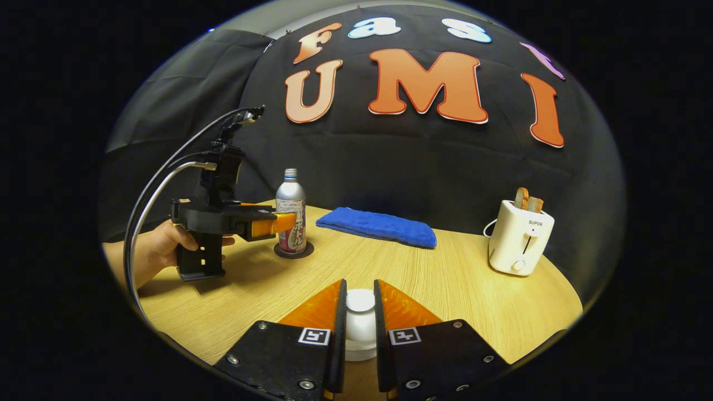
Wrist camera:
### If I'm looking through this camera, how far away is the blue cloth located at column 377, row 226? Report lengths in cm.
About 55.8 cm

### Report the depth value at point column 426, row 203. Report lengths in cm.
About 58.2 cm

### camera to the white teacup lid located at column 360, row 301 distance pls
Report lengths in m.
About 0.113 m

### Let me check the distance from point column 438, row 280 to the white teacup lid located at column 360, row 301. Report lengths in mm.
About 280 mm

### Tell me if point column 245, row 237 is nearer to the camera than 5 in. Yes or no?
No

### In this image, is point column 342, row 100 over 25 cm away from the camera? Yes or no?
Yes

